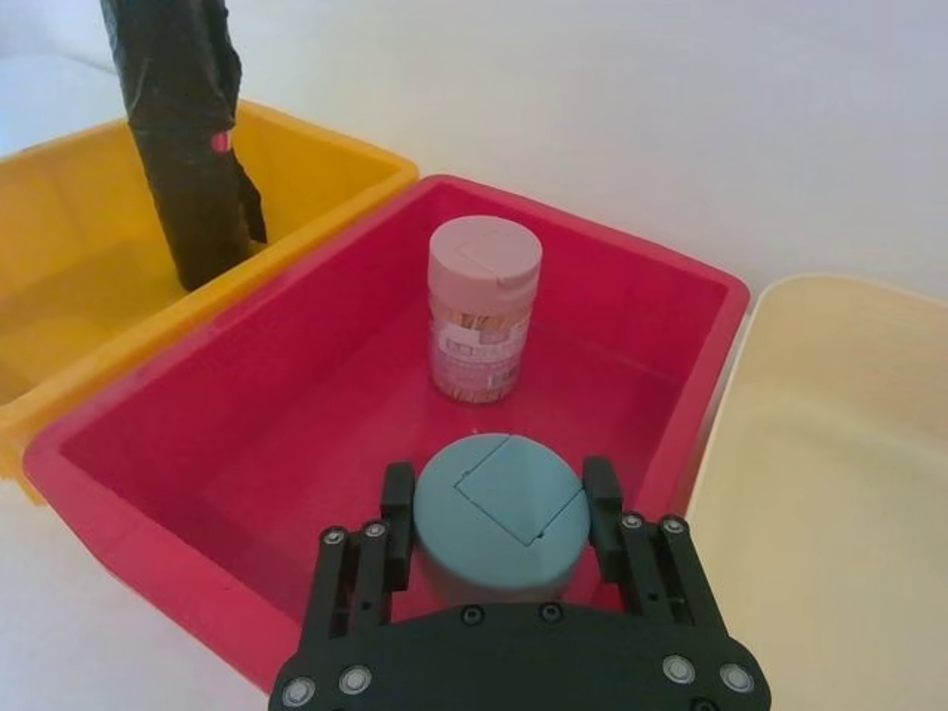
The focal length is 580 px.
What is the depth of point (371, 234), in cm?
28.1
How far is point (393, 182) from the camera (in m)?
0.313
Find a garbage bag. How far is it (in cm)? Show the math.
Position in the image: (175, 58)
Edges: (138, 146), (235, 123)
Size in the image = √((235 − 138)² + (146 − 123)²) = 100 px
Real size ≈ 4.6 cm
Depth = focal length × real size / size in the image = 580 × 4.6 / 100 = 26.7 cm
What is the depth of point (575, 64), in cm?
35.0
